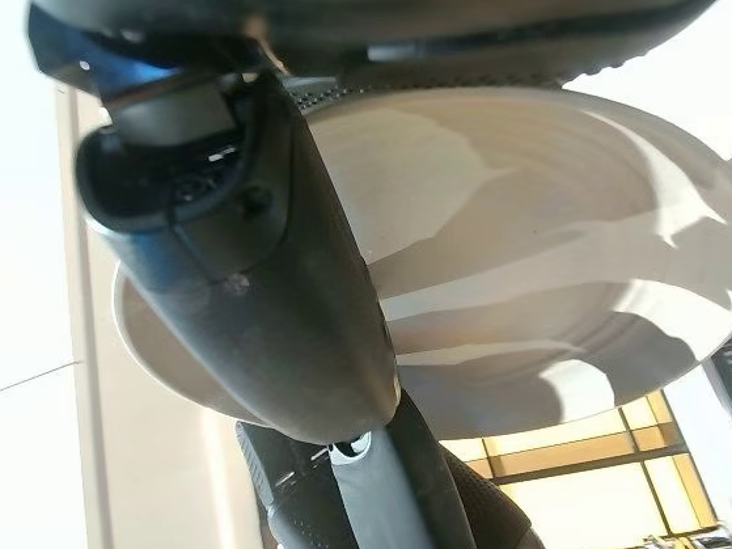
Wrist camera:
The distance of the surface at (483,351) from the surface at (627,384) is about 0.060 m.
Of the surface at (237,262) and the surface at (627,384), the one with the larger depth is the surface at (627,384).
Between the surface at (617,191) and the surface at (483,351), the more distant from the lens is the surface at (483,351).
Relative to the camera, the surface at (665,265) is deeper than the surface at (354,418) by 0.037 m.
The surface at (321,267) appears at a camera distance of 0.063 m.
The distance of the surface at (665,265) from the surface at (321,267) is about 0.116 m.
